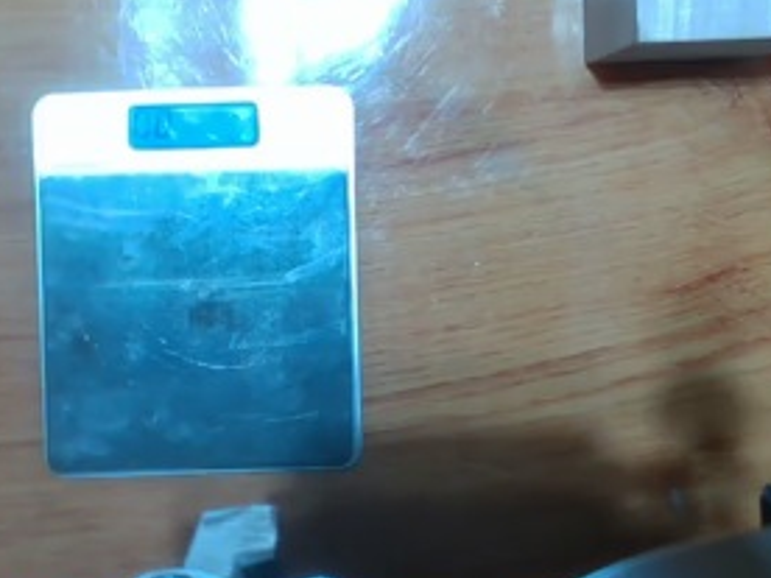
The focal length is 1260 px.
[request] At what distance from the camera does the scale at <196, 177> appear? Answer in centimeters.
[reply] 41.3 cm
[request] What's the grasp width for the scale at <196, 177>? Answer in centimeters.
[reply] 10.3 cm
